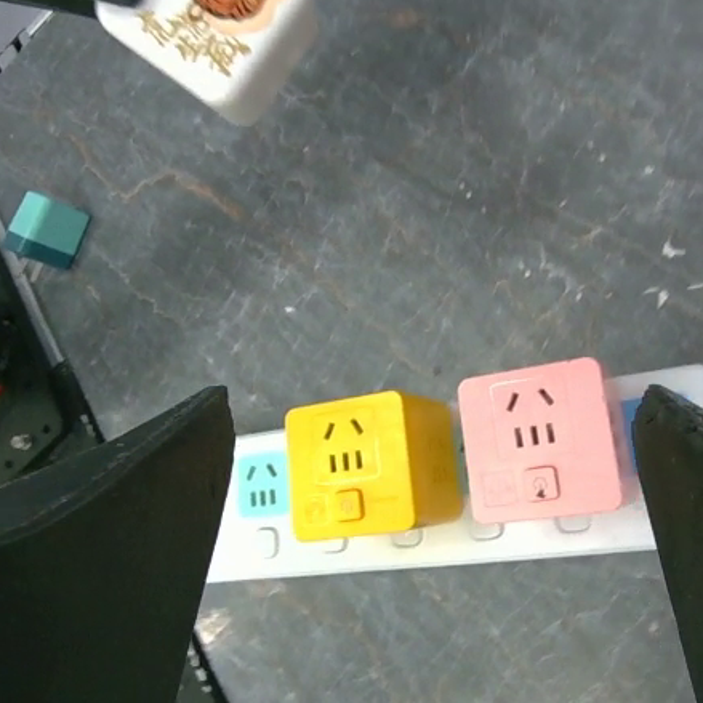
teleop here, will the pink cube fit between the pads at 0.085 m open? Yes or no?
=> yes
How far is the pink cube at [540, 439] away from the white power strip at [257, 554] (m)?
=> ~0.188 m
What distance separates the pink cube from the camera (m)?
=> ~0.270 m
